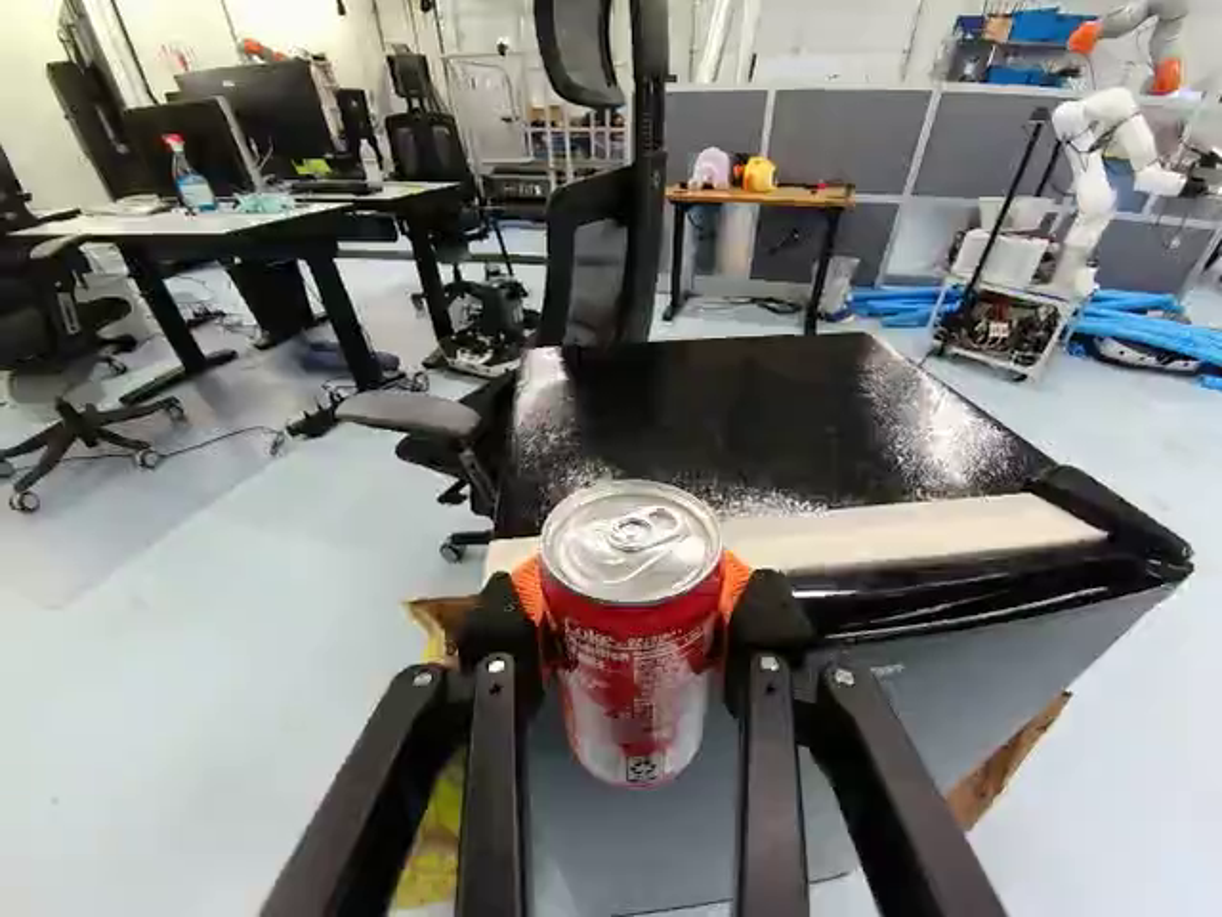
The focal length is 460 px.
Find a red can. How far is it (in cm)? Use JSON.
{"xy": [631, 554], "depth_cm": 13.2}
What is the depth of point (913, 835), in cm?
8.5
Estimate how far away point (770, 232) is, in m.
2.99
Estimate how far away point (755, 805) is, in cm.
9.2
